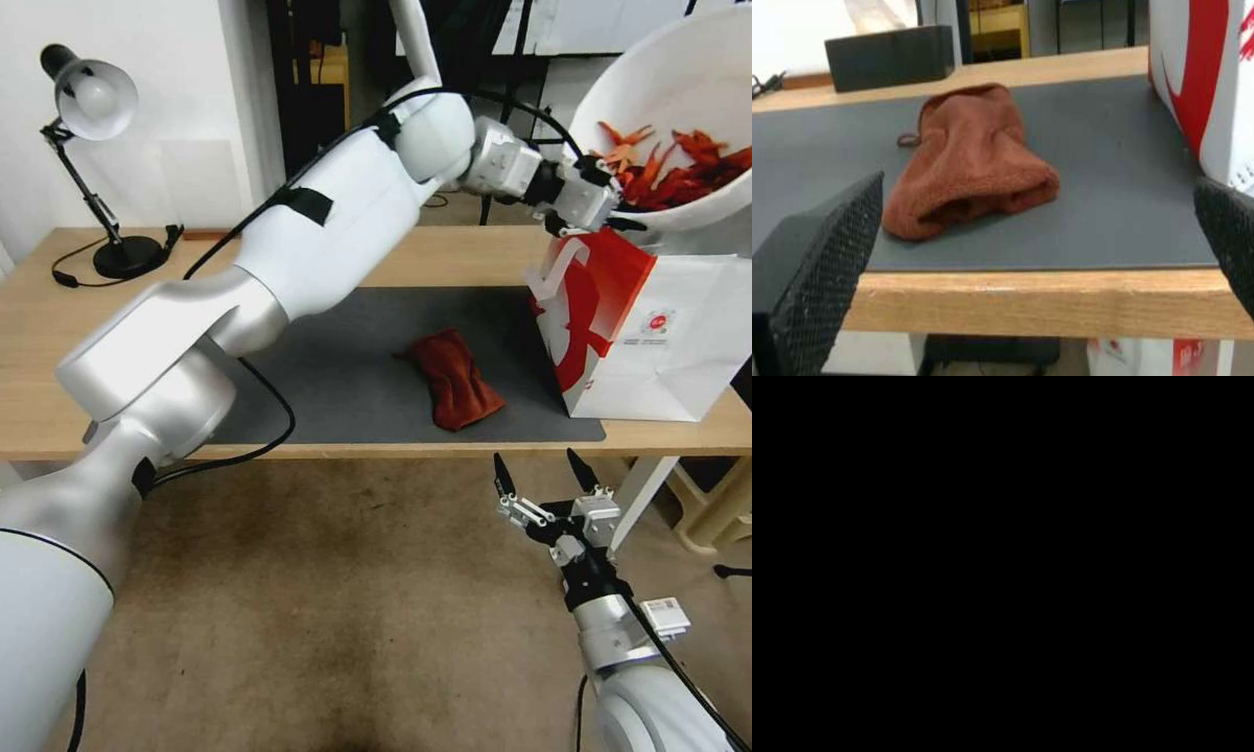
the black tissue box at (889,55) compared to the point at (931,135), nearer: point at (931,135)
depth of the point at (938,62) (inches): 29.6
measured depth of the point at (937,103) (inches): 15.4
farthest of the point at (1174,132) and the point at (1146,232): point at (1174,132)
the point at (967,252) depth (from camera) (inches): 8.8
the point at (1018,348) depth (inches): 47.1
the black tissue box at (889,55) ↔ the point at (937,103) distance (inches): 16.0
